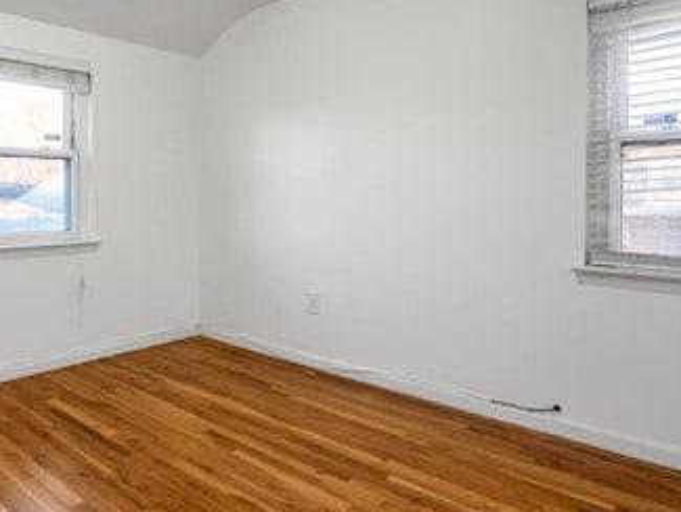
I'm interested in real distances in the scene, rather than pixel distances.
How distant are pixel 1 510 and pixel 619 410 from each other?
2.56 m

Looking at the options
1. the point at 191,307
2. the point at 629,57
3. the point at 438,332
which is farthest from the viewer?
the point at 191,307

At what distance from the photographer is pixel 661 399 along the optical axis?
2.69 meters

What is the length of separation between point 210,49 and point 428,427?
3021 mm

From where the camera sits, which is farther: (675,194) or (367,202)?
(367,202)

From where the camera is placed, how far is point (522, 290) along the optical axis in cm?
293

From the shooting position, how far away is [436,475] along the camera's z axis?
2.45 m

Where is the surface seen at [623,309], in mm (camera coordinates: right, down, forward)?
(1161, 201, 2723)

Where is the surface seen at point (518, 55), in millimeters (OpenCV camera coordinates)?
(828, -992, 2802)

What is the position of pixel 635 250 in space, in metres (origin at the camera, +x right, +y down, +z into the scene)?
(1.23, -0.05, 2.74)

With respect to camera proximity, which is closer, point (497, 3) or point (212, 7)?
point (497, 3)

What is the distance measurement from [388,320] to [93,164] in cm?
216

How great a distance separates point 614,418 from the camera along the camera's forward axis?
2.79m

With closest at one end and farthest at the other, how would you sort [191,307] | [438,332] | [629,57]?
[629,57] < [438,332] < [191,307]

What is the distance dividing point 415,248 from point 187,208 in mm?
1911

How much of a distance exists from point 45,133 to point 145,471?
2.24m

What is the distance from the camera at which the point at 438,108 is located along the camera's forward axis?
3.04m

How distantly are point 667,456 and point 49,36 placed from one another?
3.83m

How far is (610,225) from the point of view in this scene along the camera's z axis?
9.07ft

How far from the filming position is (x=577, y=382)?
2.85m

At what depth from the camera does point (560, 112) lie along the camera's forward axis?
275 cm

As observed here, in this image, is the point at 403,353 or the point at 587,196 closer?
the point at 587,196

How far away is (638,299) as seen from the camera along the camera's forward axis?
2.69m
